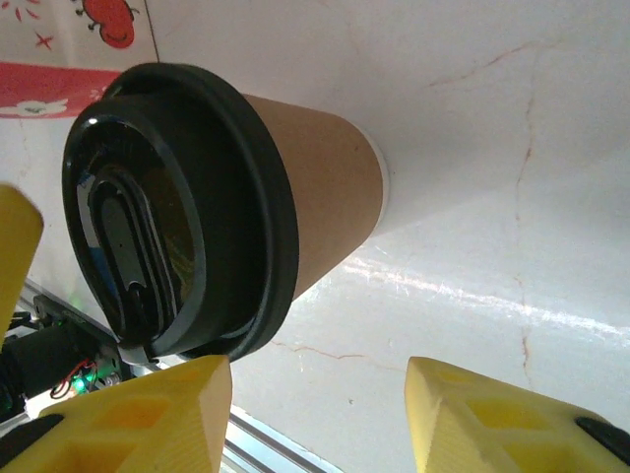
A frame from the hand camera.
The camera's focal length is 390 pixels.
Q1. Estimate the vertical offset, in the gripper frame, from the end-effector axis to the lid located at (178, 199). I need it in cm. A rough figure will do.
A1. 4 up

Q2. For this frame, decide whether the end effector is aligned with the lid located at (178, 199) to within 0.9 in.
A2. No

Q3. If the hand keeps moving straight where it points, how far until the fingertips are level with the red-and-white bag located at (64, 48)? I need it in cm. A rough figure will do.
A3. 14

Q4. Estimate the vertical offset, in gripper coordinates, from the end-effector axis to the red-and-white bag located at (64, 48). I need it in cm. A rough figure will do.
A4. 7 up

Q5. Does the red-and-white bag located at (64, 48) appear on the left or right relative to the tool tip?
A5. left

